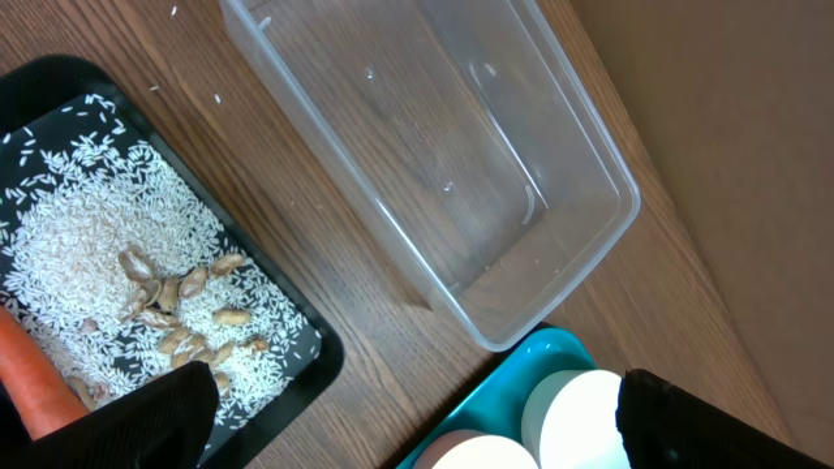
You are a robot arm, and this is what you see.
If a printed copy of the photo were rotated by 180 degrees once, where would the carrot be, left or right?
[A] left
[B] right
[B] right
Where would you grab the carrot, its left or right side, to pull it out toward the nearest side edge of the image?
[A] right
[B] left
[B] left
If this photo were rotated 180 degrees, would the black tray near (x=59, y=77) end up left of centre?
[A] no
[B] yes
[A] no
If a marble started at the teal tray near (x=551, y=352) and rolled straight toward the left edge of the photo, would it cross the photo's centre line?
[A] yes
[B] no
[A] yes
